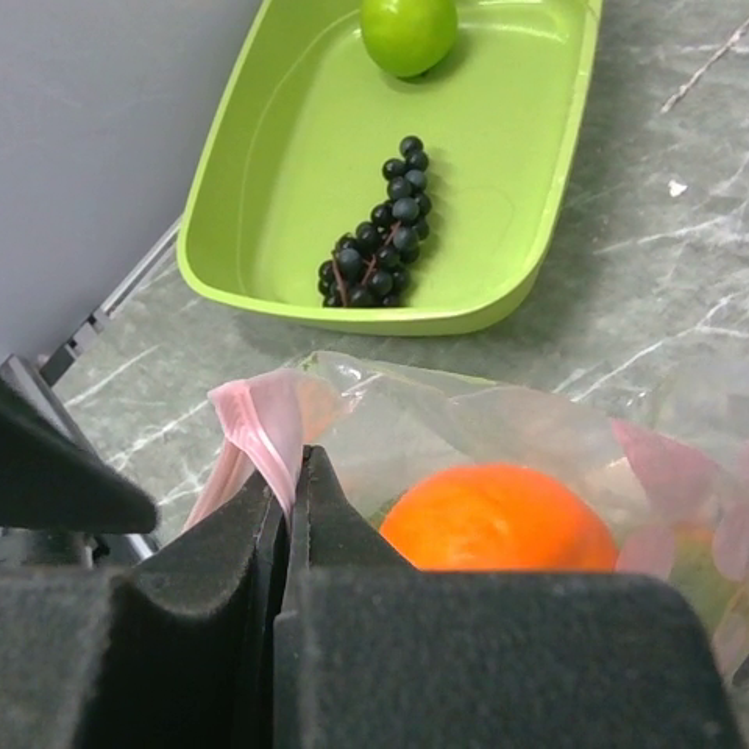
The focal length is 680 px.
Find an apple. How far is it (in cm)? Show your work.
Pixel: (411, 38)
Endpoints: (362, 39), (456, 39)
Apparent size = 456 − 362 = 94 px
Actual size ≈ 7.5 cm
Distance = focal length × actual size / apparent size = 680 × 7.5 / 94 = 54.3 cm
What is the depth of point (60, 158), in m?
0.575
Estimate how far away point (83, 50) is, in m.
0.540
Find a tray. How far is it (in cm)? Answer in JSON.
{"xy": [314, 116], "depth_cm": 61.1}
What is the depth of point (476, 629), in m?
0.032
